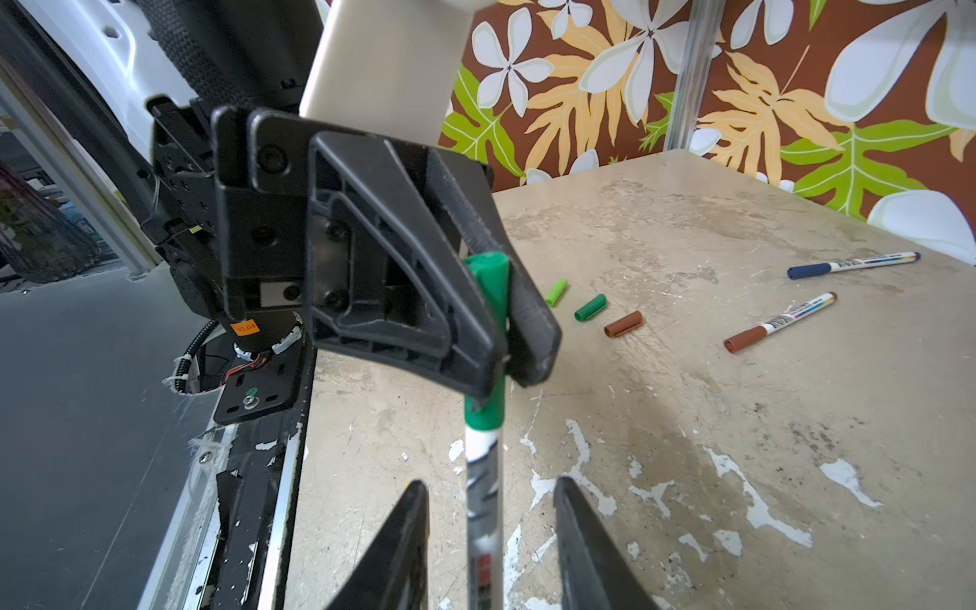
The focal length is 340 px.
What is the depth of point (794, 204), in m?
0.499
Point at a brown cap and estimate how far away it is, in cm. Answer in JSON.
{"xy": [628, 323], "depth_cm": 35.0}
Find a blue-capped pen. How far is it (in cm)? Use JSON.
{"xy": [892, 261], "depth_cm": 37.8}
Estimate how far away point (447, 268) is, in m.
0.082
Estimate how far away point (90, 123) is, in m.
0.242
